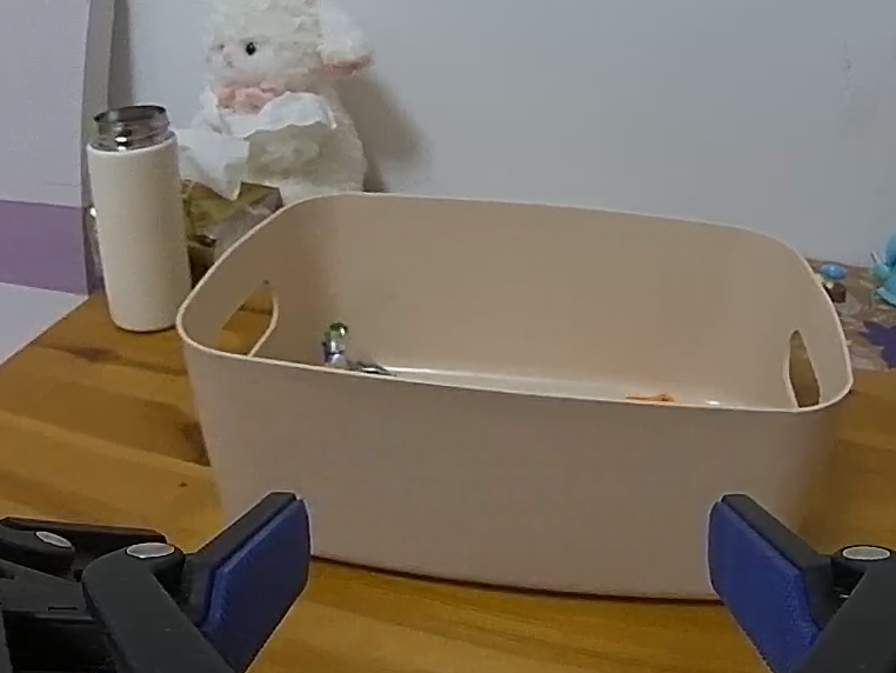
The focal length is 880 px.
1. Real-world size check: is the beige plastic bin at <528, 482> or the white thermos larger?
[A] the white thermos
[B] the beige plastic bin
B
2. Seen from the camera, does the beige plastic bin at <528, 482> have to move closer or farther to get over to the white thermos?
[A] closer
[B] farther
B
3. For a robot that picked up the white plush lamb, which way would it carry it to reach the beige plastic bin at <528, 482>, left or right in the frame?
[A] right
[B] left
A
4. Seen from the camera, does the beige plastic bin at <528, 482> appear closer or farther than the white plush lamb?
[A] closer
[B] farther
A
